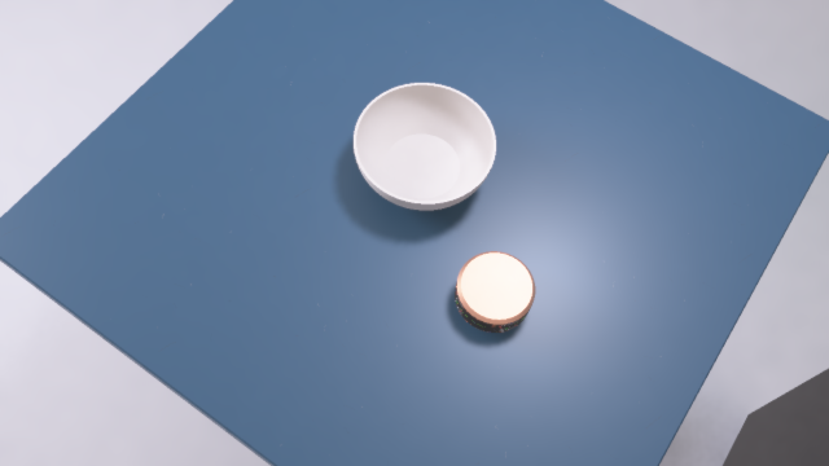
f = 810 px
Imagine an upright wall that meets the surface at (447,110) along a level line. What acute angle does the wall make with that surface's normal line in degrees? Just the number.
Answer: 58
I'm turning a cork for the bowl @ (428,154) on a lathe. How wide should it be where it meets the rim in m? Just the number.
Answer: 0.156
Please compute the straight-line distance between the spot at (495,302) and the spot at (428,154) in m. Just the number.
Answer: 0.215
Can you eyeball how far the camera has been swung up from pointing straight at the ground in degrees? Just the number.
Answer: 26
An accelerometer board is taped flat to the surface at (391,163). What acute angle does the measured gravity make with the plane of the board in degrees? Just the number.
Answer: 89
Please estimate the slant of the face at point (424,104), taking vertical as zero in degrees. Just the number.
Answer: 30
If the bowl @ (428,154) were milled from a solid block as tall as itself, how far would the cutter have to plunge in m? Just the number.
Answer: 0.054
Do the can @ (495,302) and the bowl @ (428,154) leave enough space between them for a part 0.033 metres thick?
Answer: Yes
